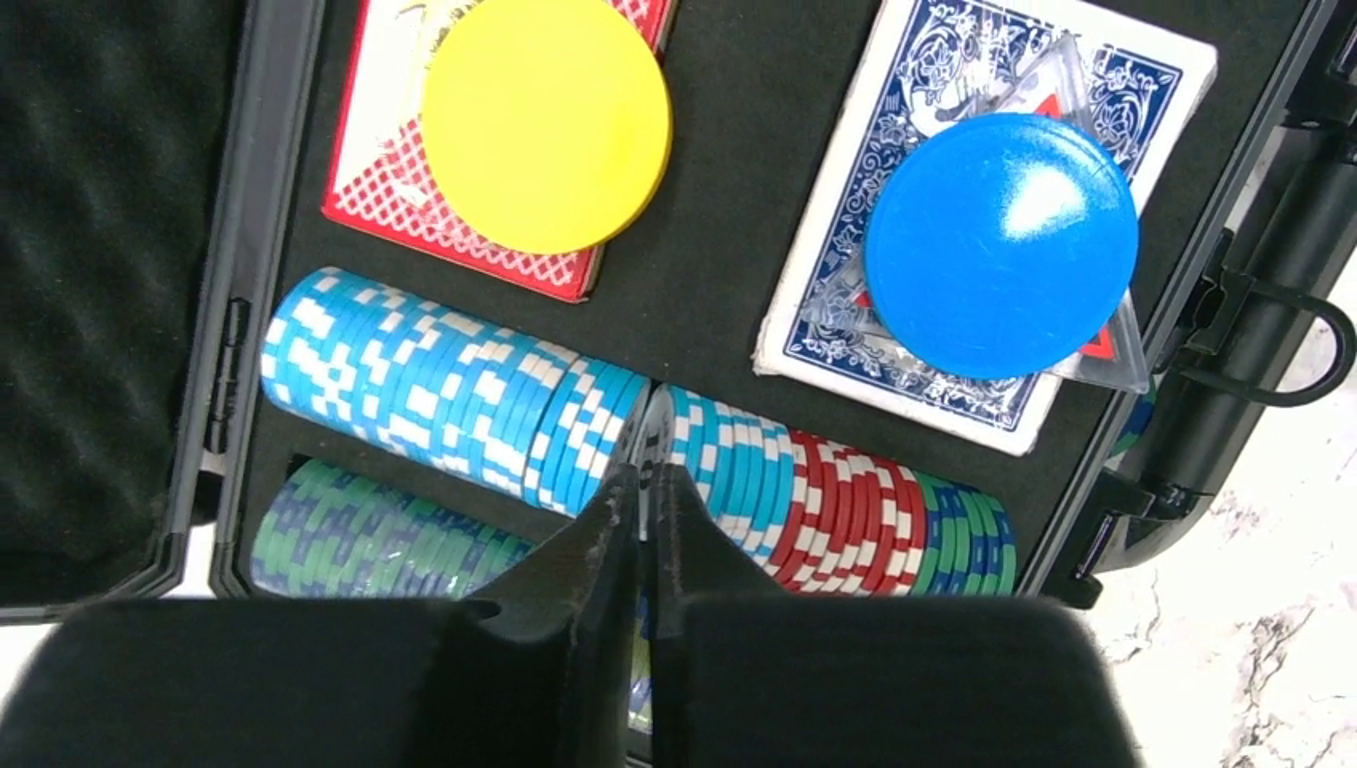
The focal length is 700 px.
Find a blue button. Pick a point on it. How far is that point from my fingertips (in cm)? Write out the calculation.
Where the fingertips would meet: pixel (650, 479), depth ≈ 14.9 cm
Blue button: pixel (1000, 247), depth ≈ 13.0 cm
Ahead = object depth - fingertip depth = 13.0 - 14.9 = -1.9 cm
Right of the fingertips ≈ 6.7 cm
Down from the fingertips ≈ -4.6 cm
Total distance = √(ahead² + right² + down²) = √((-1.9)² + 6.7² + (-4.6)²) = 8.3 cm
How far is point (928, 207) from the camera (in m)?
0.130
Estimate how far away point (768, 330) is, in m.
0.154
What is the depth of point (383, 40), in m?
0.150
